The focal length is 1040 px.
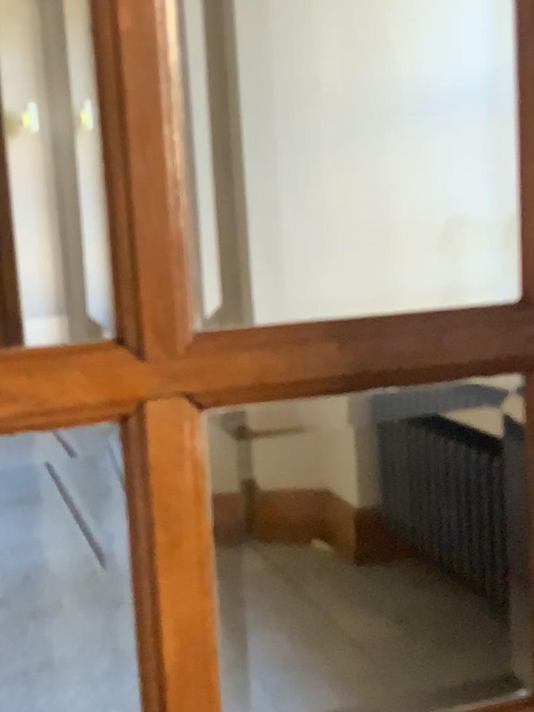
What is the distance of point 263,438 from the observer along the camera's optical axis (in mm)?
4784

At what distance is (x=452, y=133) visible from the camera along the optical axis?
4444mm

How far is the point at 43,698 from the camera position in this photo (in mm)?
3317

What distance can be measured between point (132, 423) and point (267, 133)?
12.5 feet

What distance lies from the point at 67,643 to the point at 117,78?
319 centimetres

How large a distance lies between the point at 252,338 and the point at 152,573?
8.4 inches

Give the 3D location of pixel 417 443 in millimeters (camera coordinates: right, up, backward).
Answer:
(561, -325, -3940)

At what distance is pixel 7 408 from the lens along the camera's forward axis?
0.82 metres

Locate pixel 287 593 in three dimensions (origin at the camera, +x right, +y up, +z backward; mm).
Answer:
(78, -914, -4059)

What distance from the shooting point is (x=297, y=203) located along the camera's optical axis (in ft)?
14.9

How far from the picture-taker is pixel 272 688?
334 centimetres

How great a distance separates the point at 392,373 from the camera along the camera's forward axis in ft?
2.97

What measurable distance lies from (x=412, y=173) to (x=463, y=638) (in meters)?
1.94

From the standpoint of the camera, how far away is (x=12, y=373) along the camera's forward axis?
81cm

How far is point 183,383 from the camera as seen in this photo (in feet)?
2.79

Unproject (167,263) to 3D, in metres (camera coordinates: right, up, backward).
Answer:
(-0.08, 0.07, -0.83)
